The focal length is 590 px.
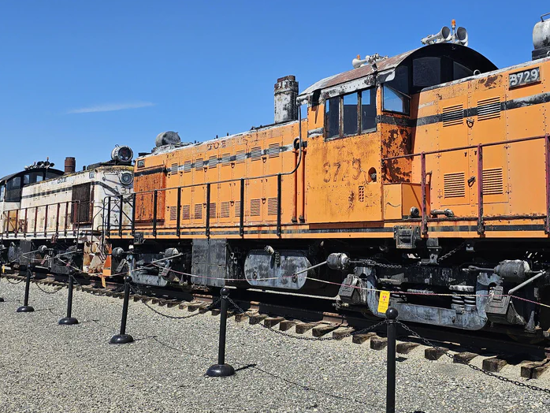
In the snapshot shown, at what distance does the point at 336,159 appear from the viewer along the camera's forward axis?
9134mm

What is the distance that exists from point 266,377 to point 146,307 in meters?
7.15

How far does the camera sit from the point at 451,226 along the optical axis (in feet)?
24.4

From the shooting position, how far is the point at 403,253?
28.9 feet

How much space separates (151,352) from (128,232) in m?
8.15

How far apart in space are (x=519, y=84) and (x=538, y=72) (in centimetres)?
30

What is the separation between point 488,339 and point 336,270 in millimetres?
2969

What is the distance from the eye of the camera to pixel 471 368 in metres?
7.19

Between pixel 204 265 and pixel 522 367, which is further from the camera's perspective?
pixel 204 265

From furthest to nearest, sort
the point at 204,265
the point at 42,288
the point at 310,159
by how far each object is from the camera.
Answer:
the point at 42,288 > the point at 204,265 > the point at 310,159

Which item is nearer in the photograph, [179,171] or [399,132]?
[399,132]

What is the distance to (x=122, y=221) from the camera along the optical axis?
18.2 meters

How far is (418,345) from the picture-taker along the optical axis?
8310 millimetres

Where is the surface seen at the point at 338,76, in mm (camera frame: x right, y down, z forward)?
(1034, -2125, 9458)

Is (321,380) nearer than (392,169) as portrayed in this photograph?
Yes

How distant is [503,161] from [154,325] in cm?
677

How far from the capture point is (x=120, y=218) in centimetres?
1713

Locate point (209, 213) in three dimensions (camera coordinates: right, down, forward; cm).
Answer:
(-144, 14, 1371)

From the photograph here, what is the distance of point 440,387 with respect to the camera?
6.42 metres

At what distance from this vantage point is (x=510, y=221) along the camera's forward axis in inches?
268

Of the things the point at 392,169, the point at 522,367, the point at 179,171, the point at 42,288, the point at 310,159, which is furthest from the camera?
the point at 42,288

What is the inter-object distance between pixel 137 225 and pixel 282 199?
7.06 m

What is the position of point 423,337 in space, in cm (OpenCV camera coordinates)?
(207, 183, 814)
